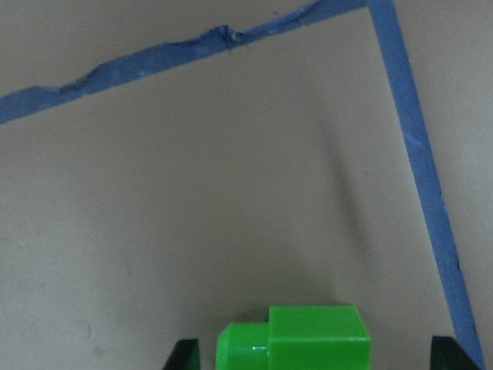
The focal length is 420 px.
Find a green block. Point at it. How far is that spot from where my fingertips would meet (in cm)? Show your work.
Where the fingertips would meet: pixel (313, 350), depth ~ 16.0 cm
Green block: pixel (297, 364), depth ~ 15.2 cm
Forward = object depth - fingertip depth = 15.2 - 16.0 = -0.8 cm
Right of the fingertips ~ -0.6 cm
Down from the fingertips ~ 0.2 cm
Distance = sqrt(forward**2 + right**2 + down**2) = sqrt((-0.8)**2 + (-0.6)**2 + 0.2**2) = 1.0 cm
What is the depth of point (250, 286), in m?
0.181
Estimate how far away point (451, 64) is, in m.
0.169
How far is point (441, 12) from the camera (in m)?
0.166
